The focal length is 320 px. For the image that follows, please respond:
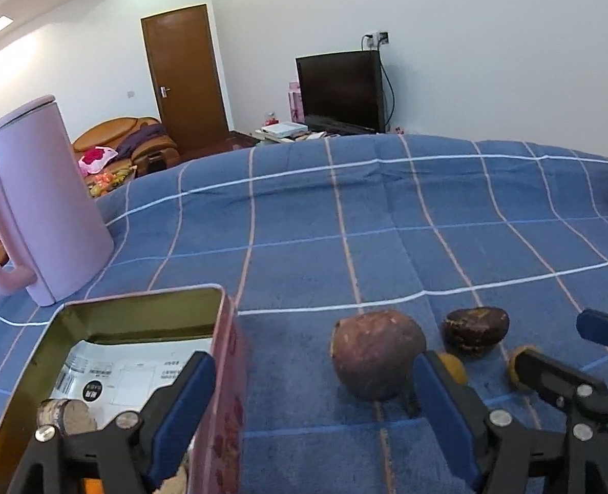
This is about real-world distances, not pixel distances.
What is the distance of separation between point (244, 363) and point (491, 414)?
0.463 feet

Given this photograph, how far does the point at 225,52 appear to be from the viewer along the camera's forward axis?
3.337m

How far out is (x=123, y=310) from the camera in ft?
0.628

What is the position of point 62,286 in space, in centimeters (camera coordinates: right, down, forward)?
(-26.9, 3.7, 26.9)

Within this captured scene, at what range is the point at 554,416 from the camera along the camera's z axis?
11.4 cm

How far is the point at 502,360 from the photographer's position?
15.5 centimetres

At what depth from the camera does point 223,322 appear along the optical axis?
157 mm

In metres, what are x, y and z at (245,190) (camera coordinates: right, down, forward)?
(-0.064, -0.062, 0.335)

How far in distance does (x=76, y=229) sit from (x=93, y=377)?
0.587ft

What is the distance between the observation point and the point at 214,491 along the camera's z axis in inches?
3.66

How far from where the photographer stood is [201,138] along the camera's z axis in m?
3.924

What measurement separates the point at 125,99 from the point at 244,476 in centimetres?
423.2

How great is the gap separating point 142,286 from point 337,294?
0.181 metres

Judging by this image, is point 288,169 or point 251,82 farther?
point 251,82

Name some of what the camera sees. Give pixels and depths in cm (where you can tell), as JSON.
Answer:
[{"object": "pink tin", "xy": [220, 434], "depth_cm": 11.6}, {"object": "pink kettle", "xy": [36, 199]}]

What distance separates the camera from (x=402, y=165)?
0.322m

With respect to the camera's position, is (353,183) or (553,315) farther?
(353,183)
